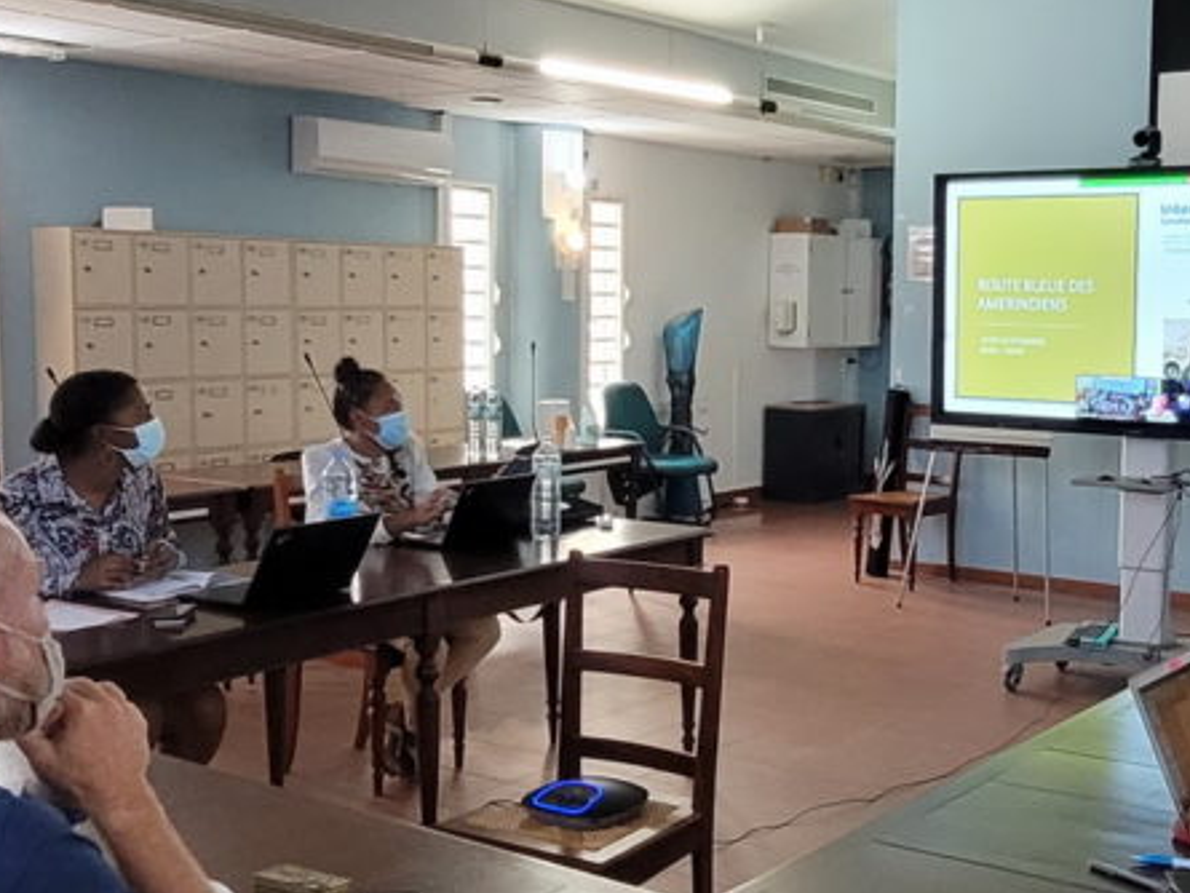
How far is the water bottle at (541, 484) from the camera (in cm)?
463.3
